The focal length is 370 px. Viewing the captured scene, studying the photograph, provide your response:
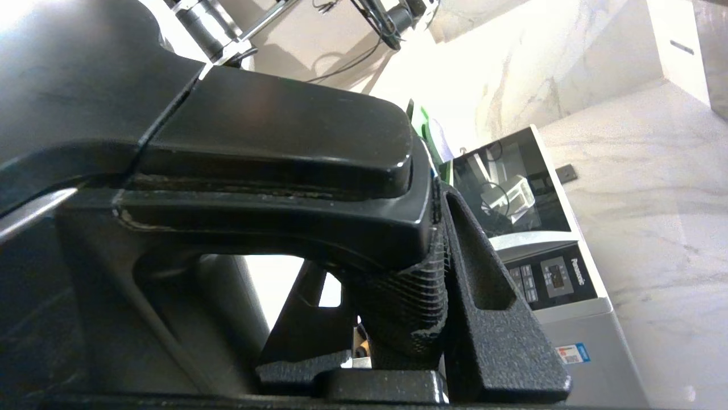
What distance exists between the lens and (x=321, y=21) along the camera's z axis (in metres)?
1.385

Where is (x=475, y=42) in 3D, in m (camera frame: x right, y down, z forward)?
(0.393, -0.585, 1.317)

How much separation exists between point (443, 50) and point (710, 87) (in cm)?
83.2

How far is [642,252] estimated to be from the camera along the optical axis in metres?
0.796

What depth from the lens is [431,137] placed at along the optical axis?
93.5 cm

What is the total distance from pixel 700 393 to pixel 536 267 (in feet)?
1.177

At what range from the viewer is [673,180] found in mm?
869

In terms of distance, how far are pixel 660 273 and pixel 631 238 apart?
0.112 m

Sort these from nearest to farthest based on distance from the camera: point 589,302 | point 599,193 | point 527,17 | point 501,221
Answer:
point 589,302 < point 501,221 < point 599,193 < point 527,17

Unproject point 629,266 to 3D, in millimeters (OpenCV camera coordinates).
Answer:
(573, 132, 794)

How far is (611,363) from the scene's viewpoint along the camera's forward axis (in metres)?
0.500

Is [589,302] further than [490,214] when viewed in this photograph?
No

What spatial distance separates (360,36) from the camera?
135.5cm

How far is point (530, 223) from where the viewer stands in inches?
22.54

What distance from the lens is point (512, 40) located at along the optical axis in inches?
46.55

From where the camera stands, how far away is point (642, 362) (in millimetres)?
651

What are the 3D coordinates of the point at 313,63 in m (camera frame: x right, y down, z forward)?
(-0.212, -0.573, 1.484)

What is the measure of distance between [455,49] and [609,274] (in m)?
0.961

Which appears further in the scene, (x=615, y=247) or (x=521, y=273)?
(x=615, y=247)

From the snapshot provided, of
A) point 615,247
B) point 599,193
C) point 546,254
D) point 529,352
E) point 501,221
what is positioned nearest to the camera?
point 529,352

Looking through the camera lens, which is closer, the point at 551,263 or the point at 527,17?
the point at 551,263

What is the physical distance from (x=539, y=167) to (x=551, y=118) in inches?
31.89

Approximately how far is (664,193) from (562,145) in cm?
40.4
